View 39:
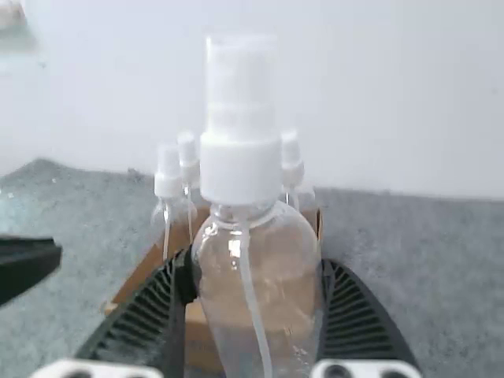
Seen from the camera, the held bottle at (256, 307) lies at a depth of 10.5 cm.
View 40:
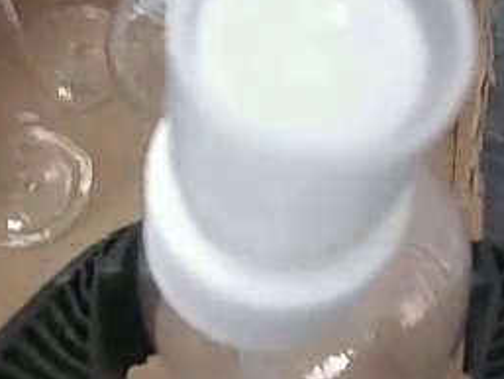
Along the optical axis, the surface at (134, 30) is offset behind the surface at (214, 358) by 5.9 cm.
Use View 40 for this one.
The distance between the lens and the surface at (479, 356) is 10.4 cm.
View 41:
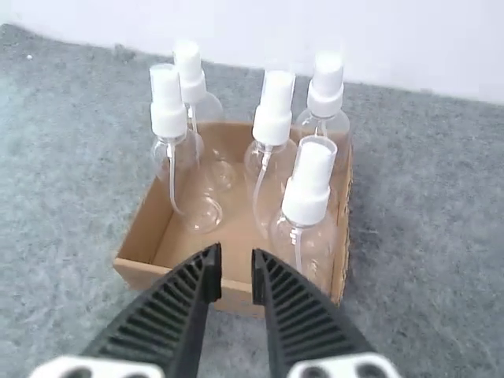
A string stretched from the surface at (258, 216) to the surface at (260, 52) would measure 24.4 cm.
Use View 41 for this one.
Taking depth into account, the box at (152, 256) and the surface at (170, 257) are 1.4 cm apart.
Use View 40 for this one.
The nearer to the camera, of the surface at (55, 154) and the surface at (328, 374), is the surface at (328, 374).
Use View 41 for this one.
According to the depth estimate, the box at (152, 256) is 30.0 cm from the camera.
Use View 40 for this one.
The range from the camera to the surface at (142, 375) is 23.4 cm.
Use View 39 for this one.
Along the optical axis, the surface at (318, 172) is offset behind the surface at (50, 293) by 13.5 cm.
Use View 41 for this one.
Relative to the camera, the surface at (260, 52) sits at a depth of 44.7 cm.
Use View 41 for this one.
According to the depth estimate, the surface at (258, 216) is 30.1 cm from the camera.
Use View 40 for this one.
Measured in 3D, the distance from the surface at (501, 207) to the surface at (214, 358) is 15.2 cm.
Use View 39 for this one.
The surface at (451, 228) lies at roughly 39.8 cm from the camera.
